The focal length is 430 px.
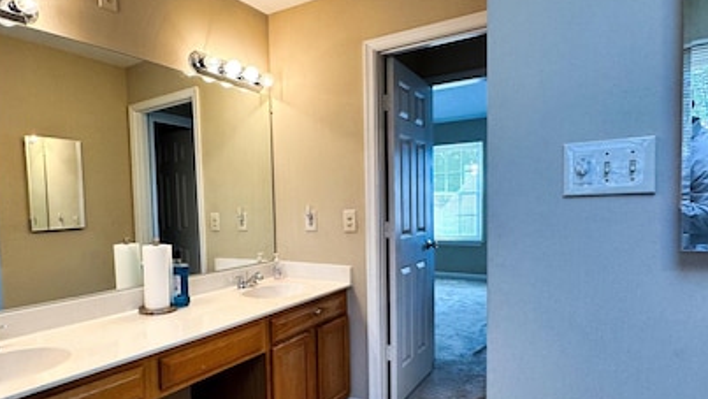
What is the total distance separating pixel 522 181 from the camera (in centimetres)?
120

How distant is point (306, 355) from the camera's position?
2.21m

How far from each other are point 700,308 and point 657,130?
394 millimetres

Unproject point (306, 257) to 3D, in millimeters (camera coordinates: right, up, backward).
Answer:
(-323, -377, -2743)

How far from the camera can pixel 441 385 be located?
2.98m

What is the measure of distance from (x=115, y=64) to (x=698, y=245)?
2112 millimetres

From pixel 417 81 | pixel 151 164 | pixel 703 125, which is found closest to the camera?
pixel 703 125

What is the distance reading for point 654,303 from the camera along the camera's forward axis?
3.52 feet

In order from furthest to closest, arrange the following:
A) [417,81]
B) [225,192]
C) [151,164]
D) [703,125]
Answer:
[417,81] → [225,192] → [151,164] → [703,125]

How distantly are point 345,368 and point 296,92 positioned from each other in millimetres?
1724

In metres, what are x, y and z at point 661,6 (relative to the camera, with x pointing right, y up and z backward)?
(0.65, 0.41, -1.09)

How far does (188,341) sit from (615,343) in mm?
1280

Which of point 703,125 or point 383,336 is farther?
point 383,336

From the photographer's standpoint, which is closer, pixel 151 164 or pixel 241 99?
pixel 151 164

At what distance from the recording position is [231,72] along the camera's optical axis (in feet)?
8.12

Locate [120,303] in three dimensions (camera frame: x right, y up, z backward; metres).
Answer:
(-1.05, -0.46, -1.78)

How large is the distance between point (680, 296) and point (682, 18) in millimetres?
593

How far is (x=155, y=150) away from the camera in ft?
6.77

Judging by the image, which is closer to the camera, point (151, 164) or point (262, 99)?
point (151, 164)

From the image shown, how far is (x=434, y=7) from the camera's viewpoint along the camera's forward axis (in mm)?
2424

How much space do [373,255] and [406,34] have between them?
48.0 inches

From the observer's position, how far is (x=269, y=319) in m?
1.95

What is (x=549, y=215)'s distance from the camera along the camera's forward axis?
46.0 inches
